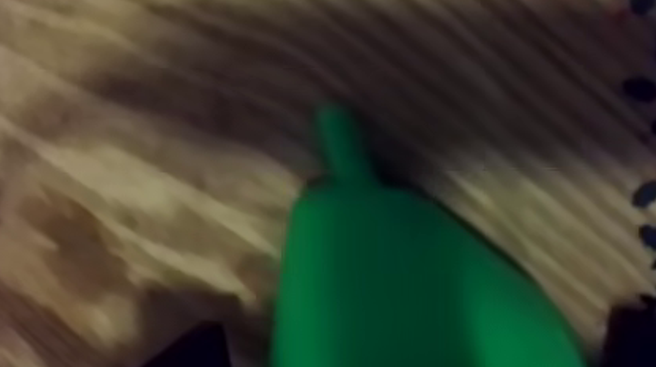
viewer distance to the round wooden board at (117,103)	15.4 cm
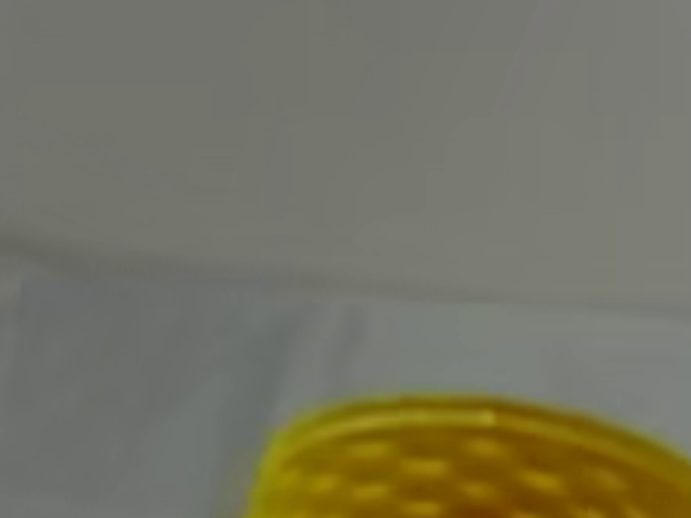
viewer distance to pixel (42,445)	59.8 cm
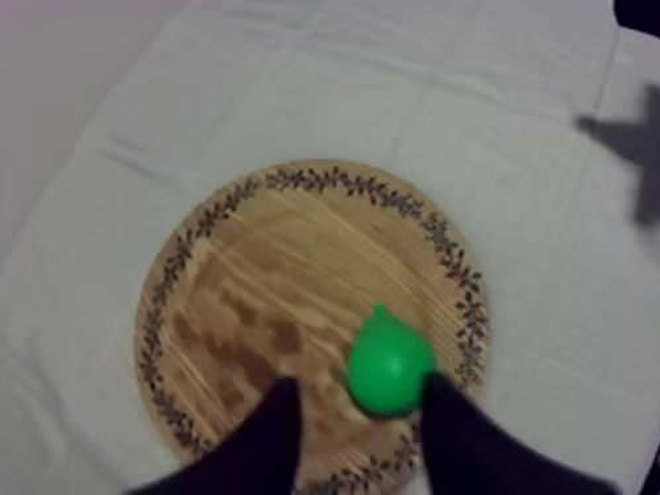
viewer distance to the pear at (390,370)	39.0 cm
